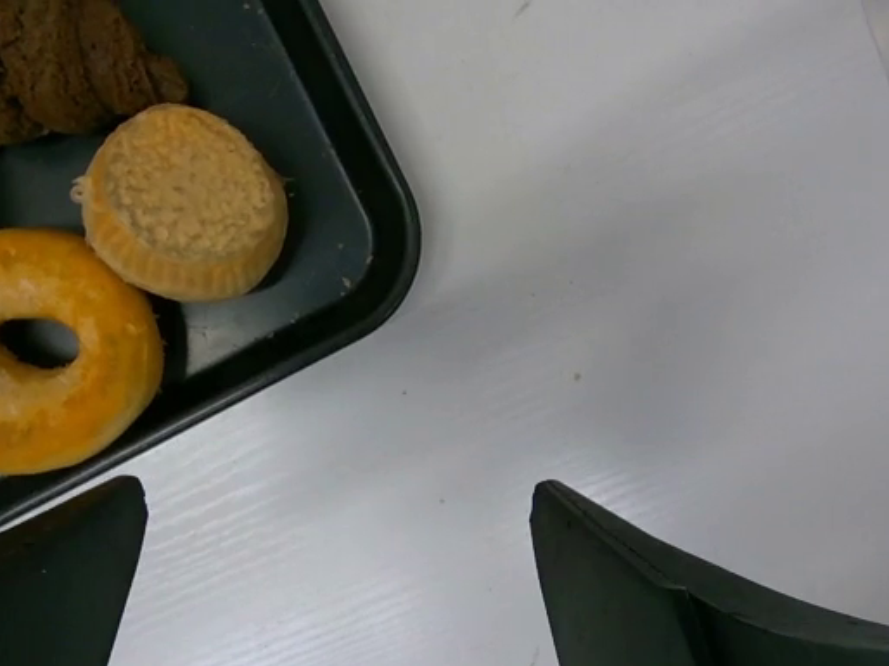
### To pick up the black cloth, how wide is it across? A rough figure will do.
I can't see the black cloth here.

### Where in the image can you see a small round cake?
x=182, y=203

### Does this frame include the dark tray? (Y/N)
Y.

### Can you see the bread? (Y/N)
Y.

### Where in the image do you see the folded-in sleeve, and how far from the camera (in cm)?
This image doesn't seem to have a folded-in sleeve in it.

